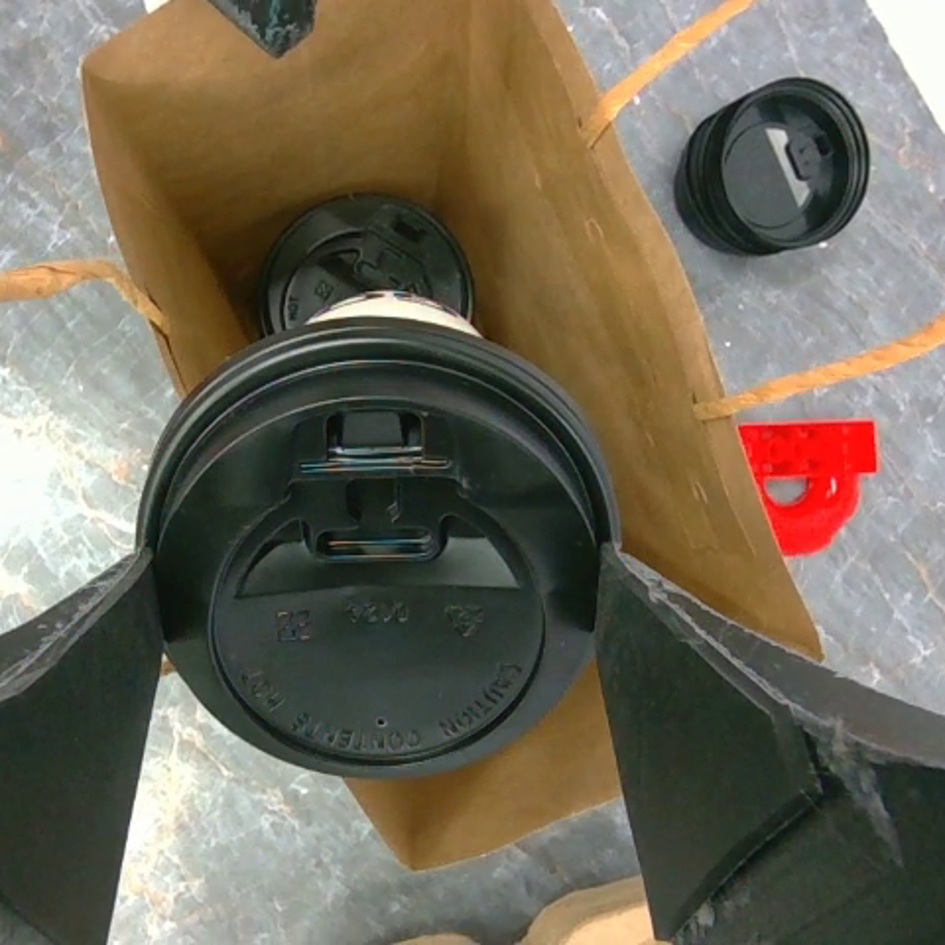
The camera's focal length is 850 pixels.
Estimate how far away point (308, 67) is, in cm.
25.7
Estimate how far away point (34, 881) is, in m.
0.091
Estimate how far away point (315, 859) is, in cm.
44.5
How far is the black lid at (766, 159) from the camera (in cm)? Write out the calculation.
Physical size ≈ 9.2 cm
Endpoints: (736, 100), (809, 244)
Apparent size = √((809 - 736)² + (244 - 100)²) = 161 px
Depth = focal length × physical size / apparent size = 850 × 9.2 / 161 = 48.6 cm
